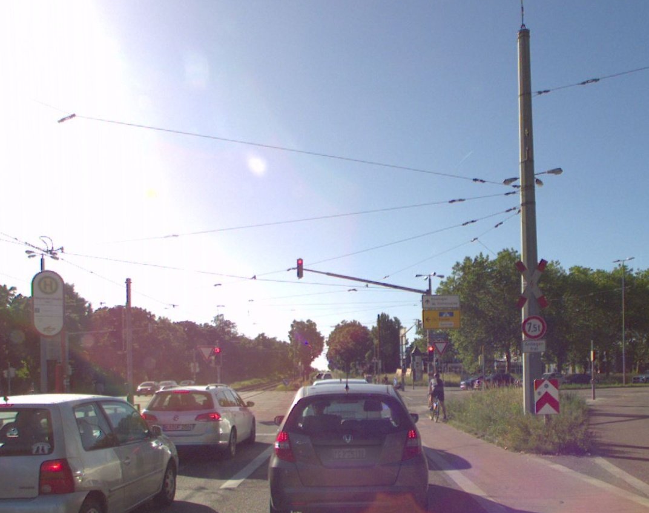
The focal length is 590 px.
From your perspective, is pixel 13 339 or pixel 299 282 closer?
pixel 299 282

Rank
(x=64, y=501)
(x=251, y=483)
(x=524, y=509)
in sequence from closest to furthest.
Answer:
1. (x=64, y=501)
2. (x=524, y=509)
3. (x=251, y=483)

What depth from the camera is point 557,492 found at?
24.0 ft

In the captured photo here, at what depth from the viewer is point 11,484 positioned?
4630 millimetres

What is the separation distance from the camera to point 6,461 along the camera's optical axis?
185 inches

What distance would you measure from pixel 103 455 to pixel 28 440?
0.98 metres

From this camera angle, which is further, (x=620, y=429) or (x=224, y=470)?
(x=620, y=429)

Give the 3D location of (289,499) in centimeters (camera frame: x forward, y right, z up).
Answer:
(546, -35, -234)

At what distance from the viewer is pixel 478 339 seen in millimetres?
73746

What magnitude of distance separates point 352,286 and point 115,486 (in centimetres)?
1976

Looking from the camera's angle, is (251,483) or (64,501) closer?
(64,501)

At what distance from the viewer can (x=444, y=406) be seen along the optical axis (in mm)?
20221

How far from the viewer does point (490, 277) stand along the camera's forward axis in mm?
76194

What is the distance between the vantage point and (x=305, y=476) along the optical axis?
18.1 feet

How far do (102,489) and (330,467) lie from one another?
212cm

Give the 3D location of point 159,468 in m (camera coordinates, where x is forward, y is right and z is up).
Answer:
(6.61, -1.93, -2.43)

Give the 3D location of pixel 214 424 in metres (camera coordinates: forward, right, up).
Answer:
(10.86, -2.08, -3.13)

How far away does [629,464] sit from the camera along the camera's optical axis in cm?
971

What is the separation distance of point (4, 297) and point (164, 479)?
234 feet

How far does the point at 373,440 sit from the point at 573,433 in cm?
820

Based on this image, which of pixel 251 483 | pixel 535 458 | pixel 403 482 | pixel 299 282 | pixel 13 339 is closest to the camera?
pixel 403 482

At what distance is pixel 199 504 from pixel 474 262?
251ft

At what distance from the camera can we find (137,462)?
5.97 metres
